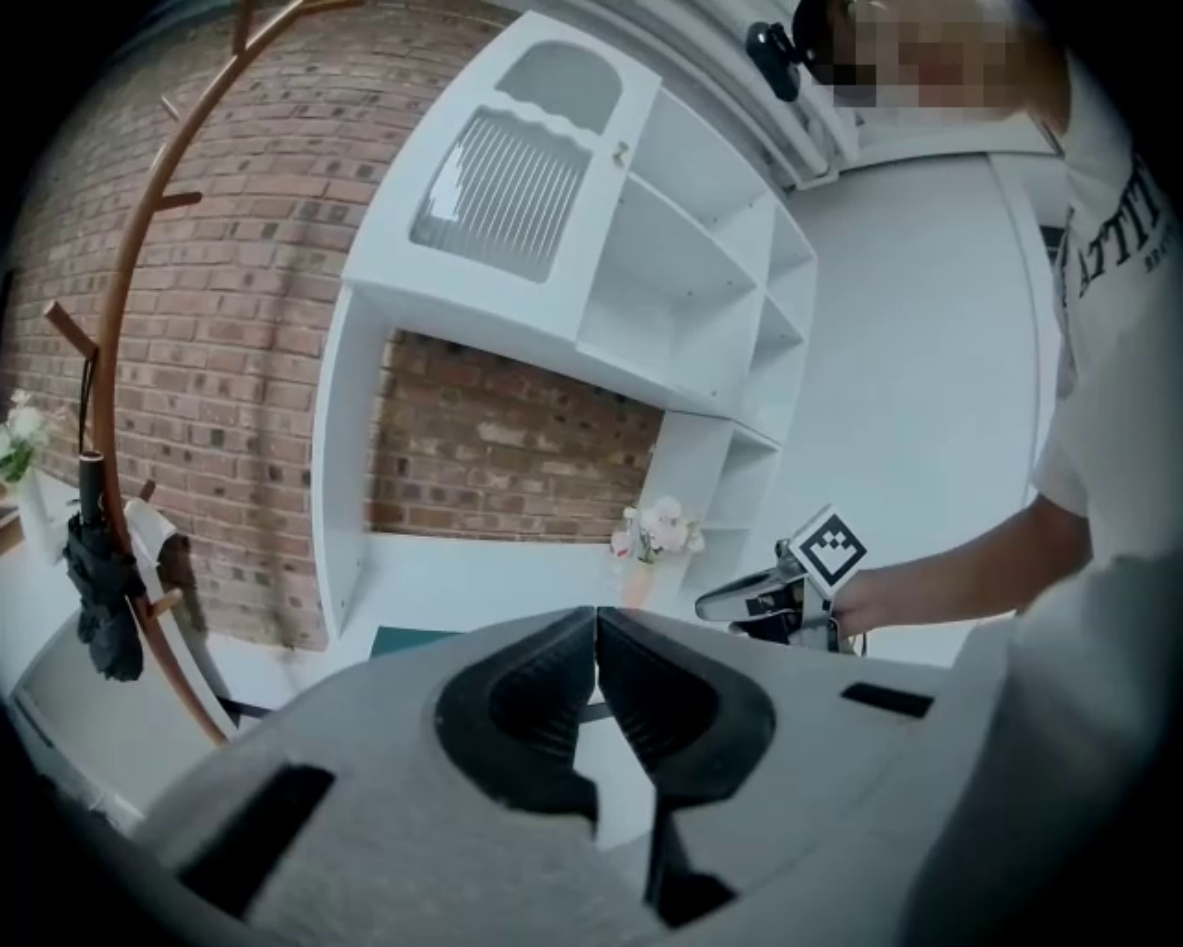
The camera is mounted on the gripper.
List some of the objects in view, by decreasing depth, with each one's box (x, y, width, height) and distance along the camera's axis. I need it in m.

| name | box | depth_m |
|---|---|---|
| pink flower vase | [621, 559, 35, 51] | 0.649 |
| green mat | [370, 627, 88, 31] | 0.303 |

